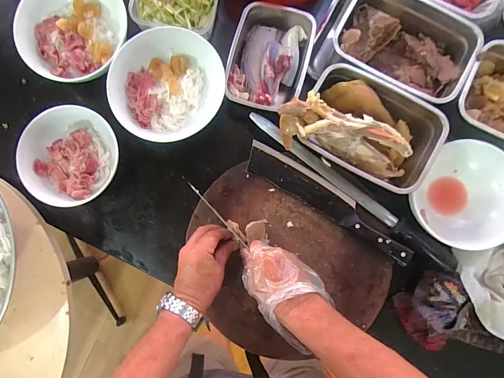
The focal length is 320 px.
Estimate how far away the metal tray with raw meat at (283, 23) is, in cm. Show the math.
Edges: (282, 5), (255, 108)
Actual size ~ 19.3 cm
Size in pixels = sqrt((282 - 255)**2 + (108 - 5)**2) = 106 px
Distance = focal length * actual size / size in pixels = 320 * 19.3 / 106 = 58.3 cm
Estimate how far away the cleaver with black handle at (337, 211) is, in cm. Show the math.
Edges: (249, 155), (413, 253)
Actual size ~ 31.7 cm
Size in pixels = sqrt((413 - 249)**2 + (253 - 155)**2) = 191 px
Distance = focal length * actual size / size in pixels = 320 * 31.7 / 191 = 53.1 cm
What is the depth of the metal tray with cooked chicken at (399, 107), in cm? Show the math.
Edges: (313, 90), (438, 153)
Actual size ~ 22.6 cm
Size in pixels = sqrt((438 - 313)**2 + (153 - 90)**2) = 140 px
Distance = focal length * actual size / size in pixels = 320 * 22.6 / 140 = 51.7 cm
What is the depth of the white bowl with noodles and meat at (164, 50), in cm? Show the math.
Edges: (106, 84), (225, 84)
Actual size ~ 21.1 cm
Size in pixels = 225 - 106 = 119 px
Distance = focal length * actual size / size in pixels = 320 * 21.1 / 119 = 56.7 cm
